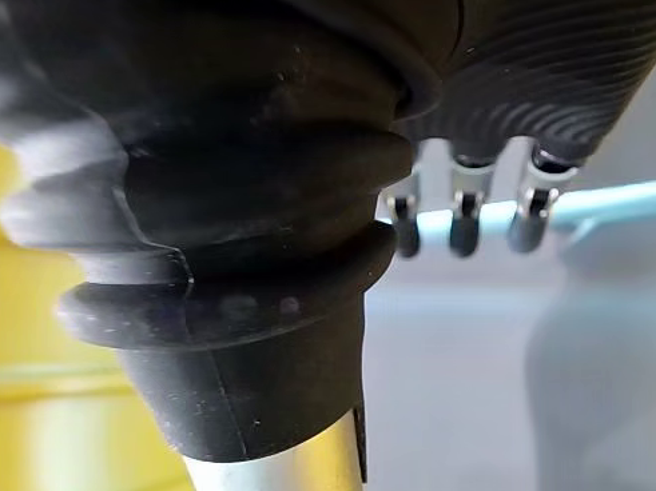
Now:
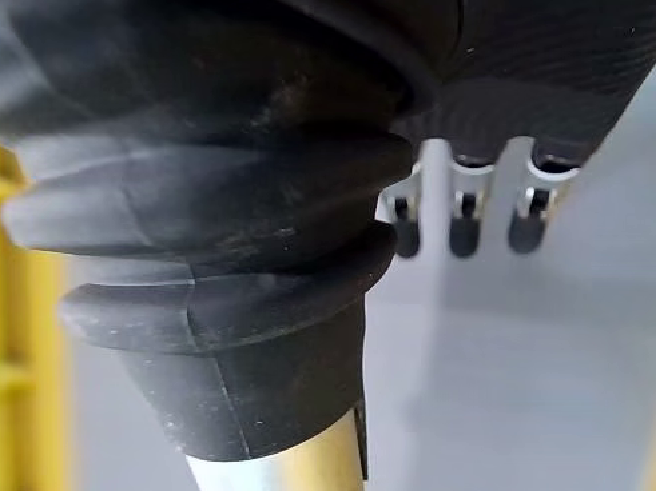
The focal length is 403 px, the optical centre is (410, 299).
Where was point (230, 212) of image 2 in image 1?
on the gripper
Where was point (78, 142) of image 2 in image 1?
on the gripper
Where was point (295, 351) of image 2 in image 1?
on the gripper
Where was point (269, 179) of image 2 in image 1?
on the gripper
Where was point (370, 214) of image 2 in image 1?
on the gripper
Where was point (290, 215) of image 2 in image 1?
on the gripper
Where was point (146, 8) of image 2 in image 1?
on the gripper
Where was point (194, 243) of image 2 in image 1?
on the gripper
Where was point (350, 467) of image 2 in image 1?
on the gripper
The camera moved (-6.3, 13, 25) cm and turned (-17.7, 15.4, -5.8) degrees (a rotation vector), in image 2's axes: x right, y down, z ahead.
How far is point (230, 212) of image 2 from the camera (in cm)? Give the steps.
Same point in image 1: it moves with the camera, so can't triangulate
Depth ≈ 5.0 cm
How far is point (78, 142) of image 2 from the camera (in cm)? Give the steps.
Same point in image 1: it moves with the camera, so can't triangulate
Depth ≈ 4.5 cm
